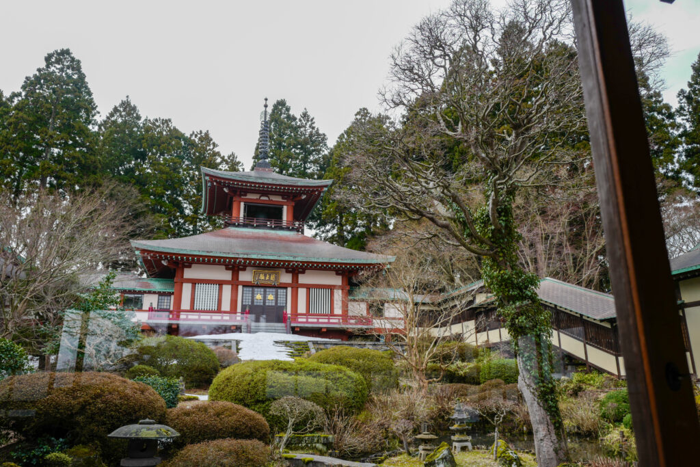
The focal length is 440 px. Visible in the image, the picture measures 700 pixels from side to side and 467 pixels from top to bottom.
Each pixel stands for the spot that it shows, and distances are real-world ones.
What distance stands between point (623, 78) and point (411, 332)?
35.1ft

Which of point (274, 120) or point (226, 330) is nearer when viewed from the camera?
point (226, 330)

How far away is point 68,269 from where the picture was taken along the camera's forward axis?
28.9ft

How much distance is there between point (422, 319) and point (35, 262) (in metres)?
10.8

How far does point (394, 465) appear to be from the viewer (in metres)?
6.78

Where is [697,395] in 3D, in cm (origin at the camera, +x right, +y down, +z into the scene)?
(463, 216, 593)

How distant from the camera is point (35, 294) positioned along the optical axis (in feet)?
25.5

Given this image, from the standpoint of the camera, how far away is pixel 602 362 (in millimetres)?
11086

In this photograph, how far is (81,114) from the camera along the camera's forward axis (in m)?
14.6

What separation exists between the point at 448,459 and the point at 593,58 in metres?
6.40

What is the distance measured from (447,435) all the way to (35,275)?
8303mm

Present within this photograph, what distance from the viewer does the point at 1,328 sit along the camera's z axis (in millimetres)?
7730

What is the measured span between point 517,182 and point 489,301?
786 cm

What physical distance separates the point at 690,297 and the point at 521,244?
26.6 feet

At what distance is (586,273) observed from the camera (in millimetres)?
15320

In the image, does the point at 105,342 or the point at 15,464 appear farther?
the point at 105,342

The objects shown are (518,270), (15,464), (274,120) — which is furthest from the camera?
(274,120)

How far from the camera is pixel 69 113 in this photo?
1368cm

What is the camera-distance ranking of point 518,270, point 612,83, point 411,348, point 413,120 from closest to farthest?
point 612,83
point 518,270
point 413,120
point 411,348

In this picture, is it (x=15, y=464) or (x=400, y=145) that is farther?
(x=400, y=145)

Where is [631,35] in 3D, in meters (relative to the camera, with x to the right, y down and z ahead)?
(1.64, -1.15, 2.59)

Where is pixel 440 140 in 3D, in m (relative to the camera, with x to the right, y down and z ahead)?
(1.70, -1.75, 8.35)

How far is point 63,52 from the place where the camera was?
44.7 feet
